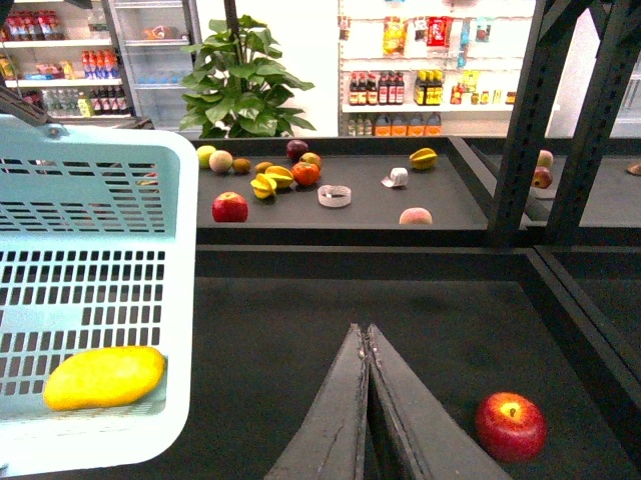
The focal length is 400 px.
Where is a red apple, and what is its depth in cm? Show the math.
Location: (511, 424)
Endpoints: (476, 427), (546, 427)
Apparent size = 546 − 476 = 70 px
True size ≈ 7.9 cm
Depth = focal length × true size ÷ apparent size = 400 × 7.9 ÷ 70 = 45.1 cm
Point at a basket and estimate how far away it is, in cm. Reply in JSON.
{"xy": [98, 200], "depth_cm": 44.5}
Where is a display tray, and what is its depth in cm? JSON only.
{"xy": [464, 179], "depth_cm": 123.6}
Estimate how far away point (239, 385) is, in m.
0.598
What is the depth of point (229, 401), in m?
0.571
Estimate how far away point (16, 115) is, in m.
0.339
